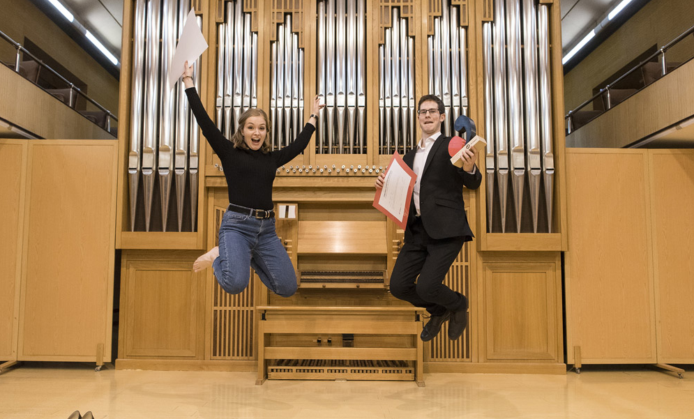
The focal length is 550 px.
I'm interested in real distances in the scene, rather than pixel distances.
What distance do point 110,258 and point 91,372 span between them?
1109mm

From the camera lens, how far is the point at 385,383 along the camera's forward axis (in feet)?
15.9

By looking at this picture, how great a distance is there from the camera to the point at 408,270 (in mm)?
3787

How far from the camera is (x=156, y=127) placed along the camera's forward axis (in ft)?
18.3

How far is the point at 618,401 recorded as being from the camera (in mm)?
4253

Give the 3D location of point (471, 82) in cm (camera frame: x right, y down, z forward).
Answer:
(128, -130, 555)

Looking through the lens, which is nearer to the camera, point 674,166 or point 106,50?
point 674,166

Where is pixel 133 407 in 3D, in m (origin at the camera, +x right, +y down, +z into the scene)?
(-1.54, 1.43, 4.00)

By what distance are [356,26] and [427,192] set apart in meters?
2.71

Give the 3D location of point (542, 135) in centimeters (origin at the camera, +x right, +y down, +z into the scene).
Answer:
(198, -75, 548)

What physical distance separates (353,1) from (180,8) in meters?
1.81

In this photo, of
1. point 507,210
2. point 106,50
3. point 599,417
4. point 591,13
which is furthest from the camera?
point 106,50

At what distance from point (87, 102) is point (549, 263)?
9.98 meters

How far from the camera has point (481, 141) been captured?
315 cm

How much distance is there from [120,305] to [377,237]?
2.66m

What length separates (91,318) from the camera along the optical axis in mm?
5471

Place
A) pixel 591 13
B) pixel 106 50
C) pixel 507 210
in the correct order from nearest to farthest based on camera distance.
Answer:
pixel 507 210 < pixel 591 13 < pixel 106 50

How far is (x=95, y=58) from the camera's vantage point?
453 inches

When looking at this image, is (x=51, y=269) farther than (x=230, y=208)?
Yes

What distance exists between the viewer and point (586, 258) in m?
5.48

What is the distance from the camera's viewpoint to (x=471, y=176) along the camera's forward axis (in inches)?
141

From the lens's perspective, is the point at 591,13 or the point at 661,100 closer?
the point at 661,100

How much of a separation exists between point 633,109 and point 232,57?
453 centimetres
